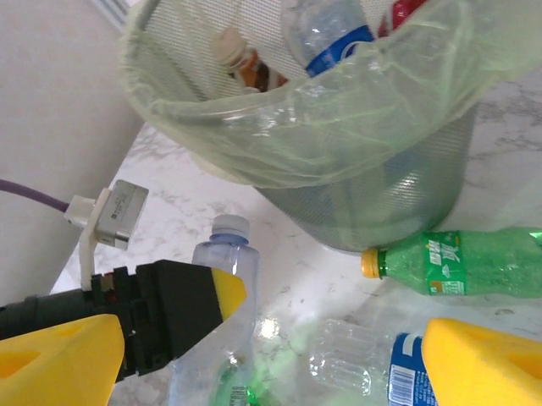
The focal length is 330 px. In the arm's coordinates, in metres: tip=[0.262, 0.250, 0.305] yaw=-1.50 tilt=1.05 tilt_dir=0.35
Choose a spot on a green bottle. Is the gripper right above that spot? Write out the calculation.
Green bottle: at (475, 263)
Going straight down, the gripper lands at: (396, 386)
Error right in the picture ≈ 0.083 m
Error up in the picture ≈ 0.091 m
Picture right, in the arm's axes = (cos(yaw), sin(yaw)) = (cos(-1.50), sin(-1.50)) = (0.071, -0.997)
Picture up, in the arm's axes = (-sin(yaw), cos(yaw)) = (0.997, 0.071)
Move = error right × picture right + error up × picture up = 0.083 × (0.071, -0.997) + 0.091 × (0.997, 0.071) = (0.097, -0.076) m
New position = tip + move = (0.262, 0.250) + (0.097, -0.076) = (0.359, 0.174) m
Length of the move = √(0.097² + (-0.076)²) = 0.123 m
Lined up (within 0.02 m)? 0.123 ≥ 0.02, so no
